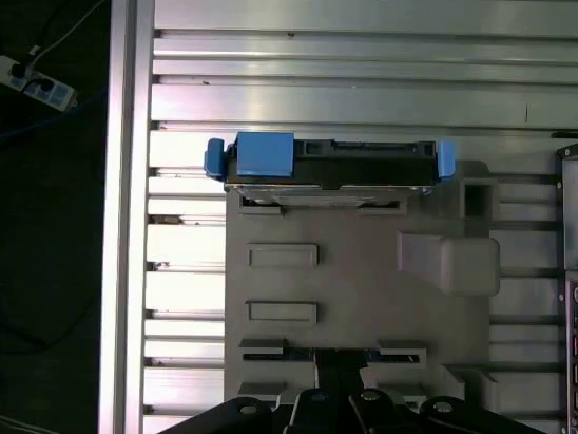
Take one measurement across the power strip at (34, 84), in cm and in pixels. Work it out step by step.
Actual size ≈ 7.4 cm
Edge pixels: (29, 96), (40, 72)
Apparent size = √((40 - 29)² + (96 - 72)²) = 26 px
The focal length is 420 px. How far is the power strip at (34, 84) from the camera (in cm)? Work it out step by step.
Depth = focal length × actual size / apparent size = 420 × 7.4 / 26 = 119.5 cm
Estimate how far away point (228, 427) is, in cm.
9.9
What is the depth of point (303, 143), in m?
0.199
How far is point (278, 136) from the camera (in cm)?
19.5
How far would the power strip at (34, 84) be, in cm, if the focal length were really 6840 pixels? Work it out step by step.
Depth = focal length × actual size / apparent size = 6840 × 7.4 / 26 = 1946.8 cm
